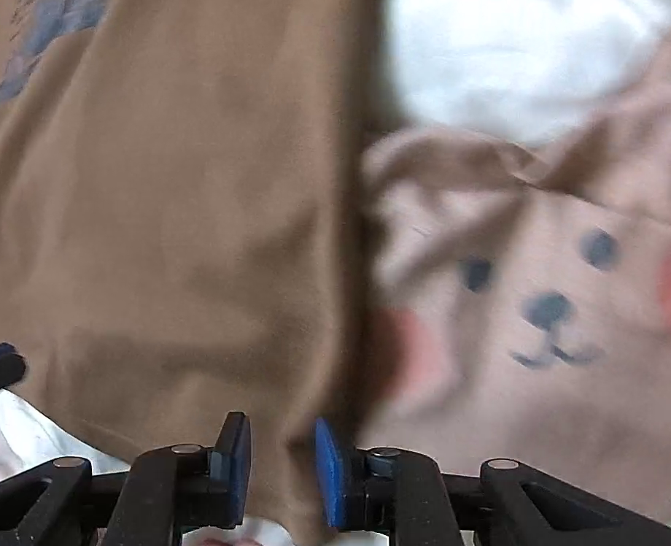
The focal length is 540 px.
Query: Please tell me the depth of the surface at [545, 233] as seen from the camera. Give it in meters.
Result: 0.147
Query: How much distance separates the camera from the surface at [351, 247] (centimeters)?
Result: 17.5
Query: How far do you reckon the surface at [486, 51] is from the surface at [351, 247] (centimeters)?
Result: 7.6
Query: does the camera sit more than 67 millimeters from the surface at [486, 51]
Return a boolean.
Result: True
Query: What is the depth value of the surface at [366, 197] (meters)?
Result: 0.170
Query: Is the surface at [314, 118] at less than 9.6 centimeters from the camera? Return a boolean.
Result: False
